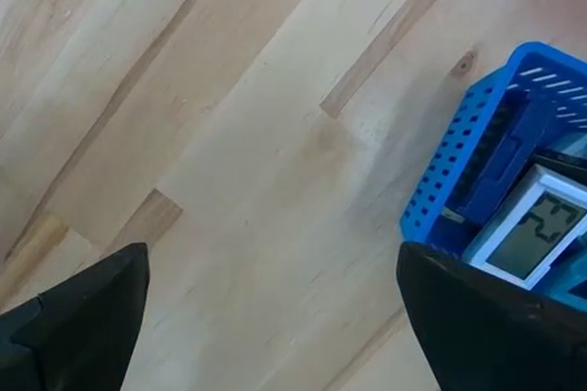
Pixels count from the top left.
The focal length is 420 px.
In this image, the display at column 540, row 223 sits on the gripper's right.
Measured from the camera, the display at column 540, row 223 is 207 mm away.
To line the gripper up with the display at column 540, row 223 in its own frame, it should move 140 mm to the right and 33 mm down.
